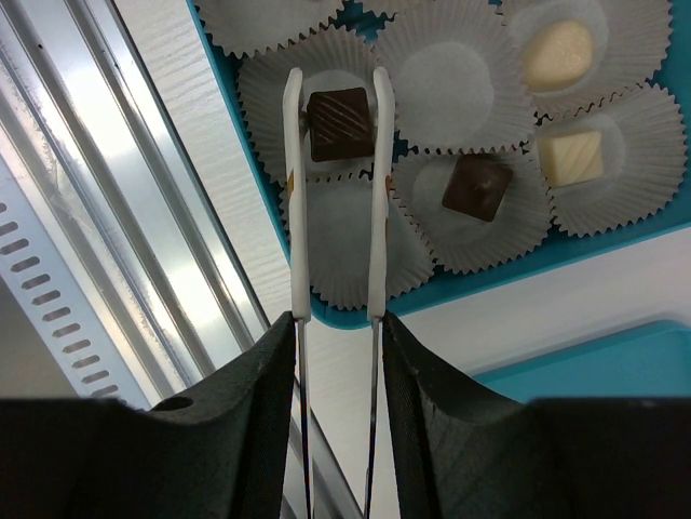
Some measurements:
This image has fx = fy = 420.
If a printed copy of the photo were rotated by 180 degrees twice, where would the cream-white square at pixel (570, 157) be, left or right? Right
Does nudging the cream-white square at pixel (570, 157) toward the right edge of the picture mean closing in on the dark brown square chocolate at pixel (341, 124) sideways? No
